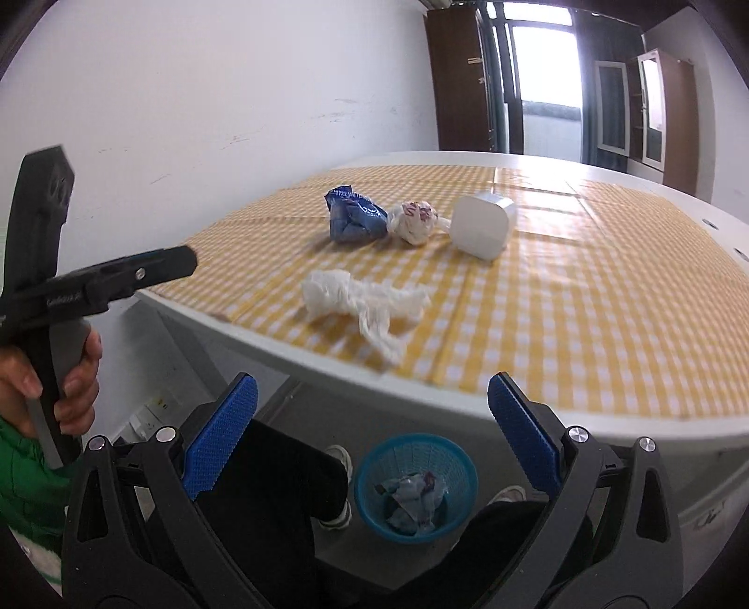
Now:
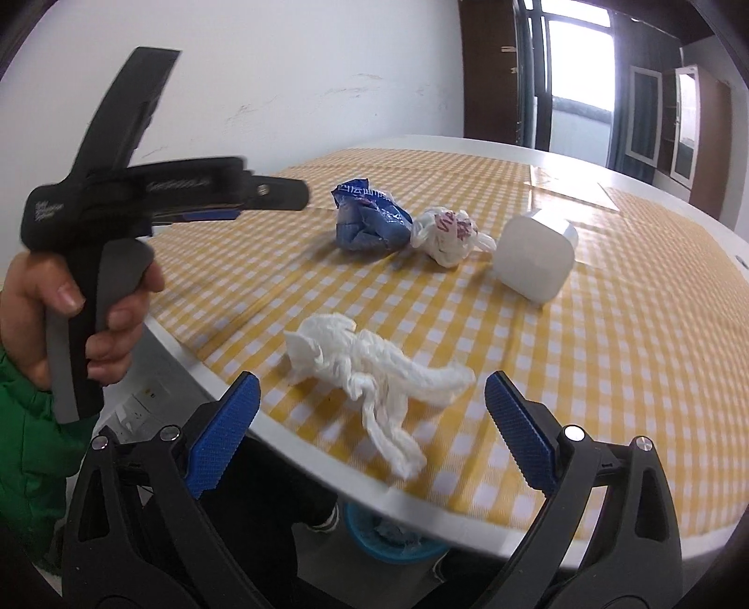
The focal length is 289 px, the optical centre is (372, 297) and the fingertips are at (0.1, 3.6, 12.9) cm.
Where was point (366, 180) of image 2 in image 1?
[349, 186]
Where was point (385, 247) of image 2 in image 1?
[368, 235]
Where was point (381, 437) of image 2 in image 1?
[373, 336]
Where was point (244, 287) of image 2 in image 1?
[260, 274]
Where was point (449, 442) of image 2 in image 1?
[423, 343]
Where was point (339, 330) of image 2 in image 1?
[339, 276]
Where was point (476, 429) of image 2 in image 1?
[441, 335]
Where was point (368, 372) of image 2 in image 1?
[361, 297]
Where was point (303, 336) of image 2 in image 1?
[315, 282]
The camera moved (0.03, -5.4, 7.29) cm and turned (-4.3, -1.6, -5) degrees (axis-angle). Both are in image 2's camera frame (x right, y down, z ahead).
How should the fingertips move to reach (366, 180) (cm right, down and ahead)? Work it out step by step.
Match in image 1: (349, 186)
Lens distortion: small
With the camera's turn undone = (349, 186) rotated by (4.3, 1.6, 5) degrees = (368, 159)
Parallax in y = 159 - 180 = -21 px
Pixels from centre = 159 - 297 = -138 px
Depth = (focal length * move down - pixels from centre * move ahead) / parallax = (289 * (-5.4) - (-138) * 7.29) / (-21) = (-1560.6 - (-1006.02)) / (-21) = -554.58 / (-21) = 26.4 cm
Right of the camera: about -0.6 cm
Down from the camera: about -11.4 cm
Offset = (right, down, depth) - fingertips = (-0.6, -11.4, 26.4) - (0.1, 3.6, 12.9) = (-0.7, -15.0, 13.5) cm
Is that point where the fingertips would close? no
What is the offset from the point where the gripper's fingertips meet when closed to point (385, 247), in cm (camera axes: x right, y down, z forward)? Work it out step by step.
Match in image 1: (368, 235)
Lens distortion: small
With the camera's turn undone = (368, 235) rotated by (4.3, 1.6, 5) degrees = (383, 212)
Parallax in y = 212 - 247 = -35 px
Pixels from centre = 212 - 297 = -85 px
Depth = (focal length * move down - pixels from centre * move ahead) / parallax = (289 * (-5.4) - (-85) * 7.29) / (-35) = (-1560.6 - (-619.65)) / (-35) = -940.95 / (-35) = 26.9 cm
Right of the camera = (x - centre x) * depth / focal length = (385 - 372) * 26.9 / 289 = 1.2 cm
Down from the camera = (y - centre y) * depth / focal length = (247 - 297) * 26.9 / 289 = -4.7 cm
Offset = (right, down, depth) - fingertips = (1.2, -4.7, 26.9) - (0.1, 3.6, 12.9) = (1.1, -8.3, 14.0) cm
Is that point where the fingertips would close? no
